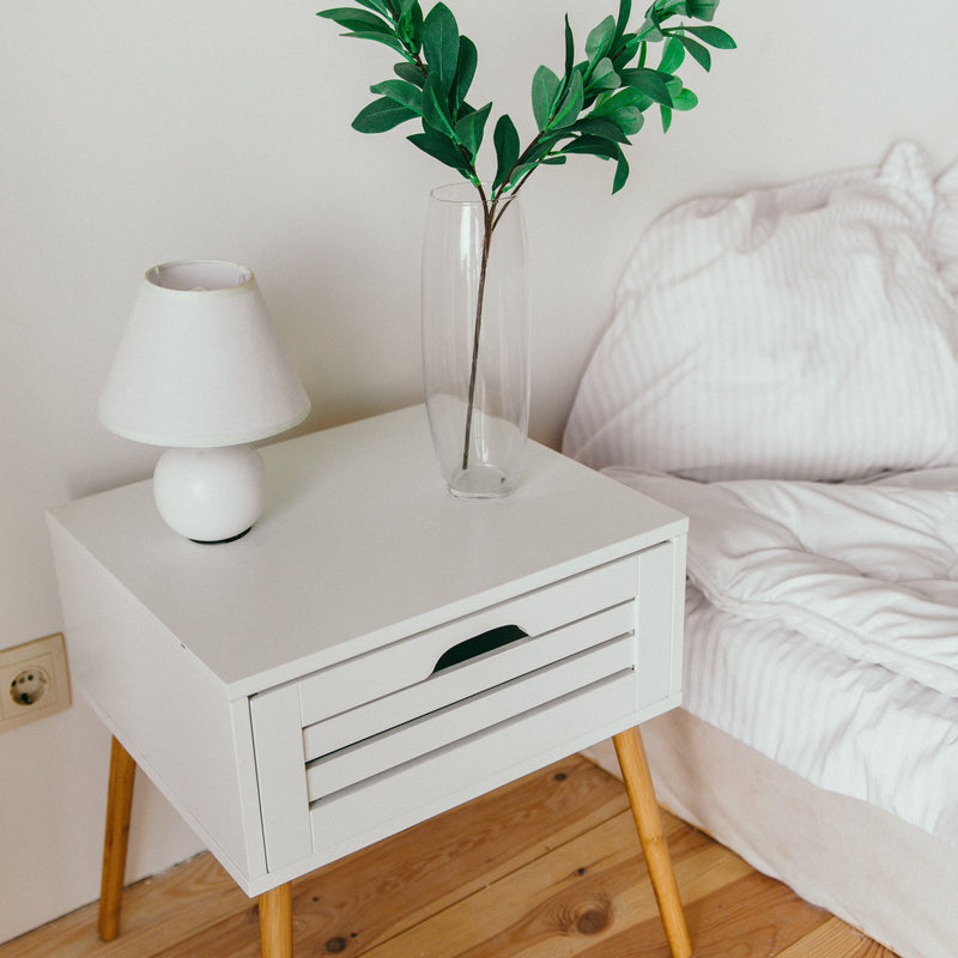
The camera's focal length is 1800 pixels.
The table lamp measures 17 cm across.
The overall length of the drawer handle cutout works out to 9 cm.
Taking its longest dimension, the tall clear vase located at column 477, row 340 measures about 28 cm.
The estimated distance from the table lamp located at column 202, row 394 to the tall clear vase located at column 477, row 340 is 27 cm.
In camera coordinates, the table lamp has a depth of 149 cm.
